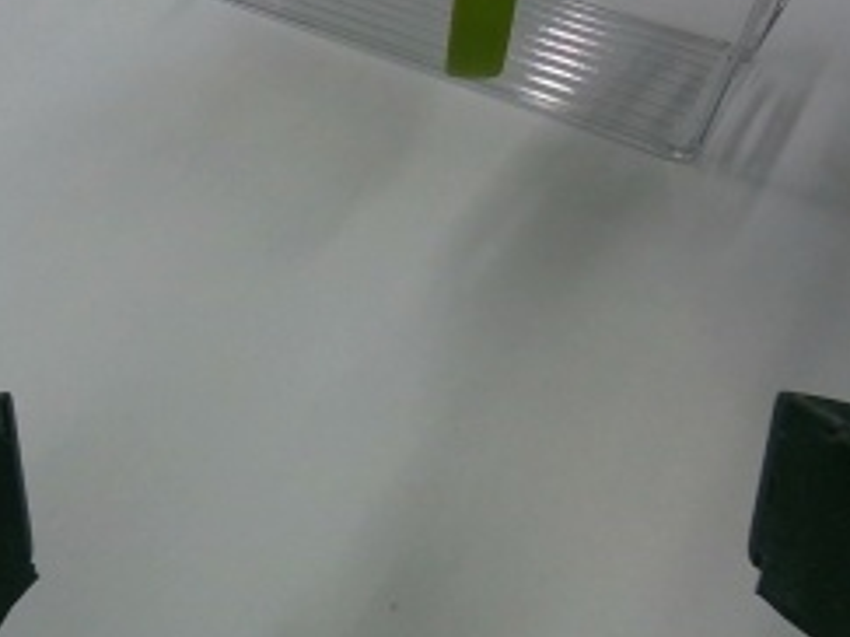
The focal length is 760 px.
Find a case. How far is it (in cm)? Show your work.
Pixel: (484, 12)
Opposite edges: (451, 4), (513, 14)
Apparent size = √((513 − 451)² + (14 − 4)²) = 63 px
Actual size ≈ 1.5 cm
Distance from the camera = focal length × actual size ÷ apparent size = 760 × 1.5 ÷ 63 = 18.1 cm
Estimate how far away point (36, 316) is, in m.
0.237
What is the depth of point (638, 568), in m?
0.189
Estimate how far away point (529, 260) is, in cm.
25.8
